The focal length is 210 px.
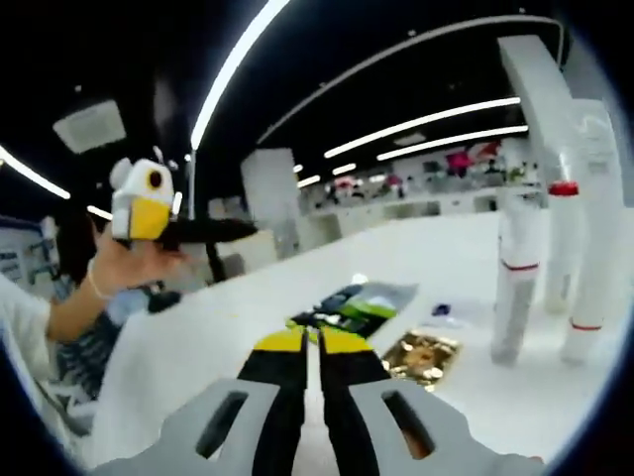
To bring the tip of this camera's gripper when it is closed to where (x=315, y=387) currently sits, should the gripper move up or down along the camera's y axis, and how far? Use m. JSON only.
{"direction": "down", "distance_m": 0.072}

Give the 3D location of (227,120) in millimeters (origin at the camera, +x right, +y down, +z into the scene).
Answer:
(-1542, -2037, 3042)

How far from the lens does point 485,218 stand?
0.511 meters

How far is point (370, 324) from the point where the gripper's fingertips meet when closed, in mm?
113

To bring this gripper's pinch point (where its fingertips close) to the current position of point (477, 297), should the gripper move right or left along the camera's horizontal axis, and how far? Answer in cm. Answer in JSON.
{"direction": "right", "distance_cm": 18.5}

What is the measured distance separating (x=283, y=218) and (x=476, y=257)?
4.005 meters

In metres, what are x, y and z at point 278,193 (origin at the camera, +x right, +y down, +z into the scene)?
(-0.746, -0.877, 4.174)

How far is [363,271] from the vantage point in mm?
394

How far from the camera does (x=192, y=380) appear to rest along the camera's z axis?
0.161m

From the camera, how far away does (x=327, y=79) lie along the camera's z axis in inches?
98.64

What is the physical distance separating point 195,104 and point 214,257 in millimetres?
2510

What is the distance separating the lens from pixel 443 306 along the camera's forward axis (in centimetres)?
20.4

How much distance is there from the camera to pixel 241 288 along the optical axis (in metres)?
0.465

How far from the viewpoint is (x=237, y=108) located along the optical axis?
2805 millimetres

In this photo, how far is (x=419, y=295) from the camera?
0.251 metres

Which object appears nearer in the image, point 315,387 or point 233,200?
point 315,387

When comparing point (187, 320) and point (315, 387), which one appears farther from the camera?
point (187, 320)

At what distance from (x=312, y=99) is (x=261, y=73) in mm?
989

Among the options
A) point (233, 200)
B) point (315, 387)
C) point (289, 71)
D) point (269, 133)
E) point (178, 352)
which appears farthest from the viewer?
point (233, 200)

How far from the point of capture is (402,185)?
12.705ft

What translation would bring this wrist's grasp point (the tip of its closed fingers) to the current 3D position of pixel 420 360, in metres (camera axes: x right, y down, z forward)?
(0.078, 0.050, 0.013)

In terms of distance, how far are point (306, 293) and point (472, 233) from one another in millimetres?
421

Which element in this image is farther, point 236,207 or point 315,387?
point 236,207

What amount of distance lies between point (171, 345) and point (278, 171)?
4.271 meters

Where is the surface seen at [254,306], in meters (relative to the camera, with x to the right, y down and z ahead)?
(-0.107, 0.122, 0.343)

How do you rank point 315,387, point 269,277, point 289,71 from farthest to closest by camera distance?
1. point 289,71
2. point 269,277
3. point 315,387

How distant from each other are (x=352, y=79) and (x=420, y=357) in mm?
3519
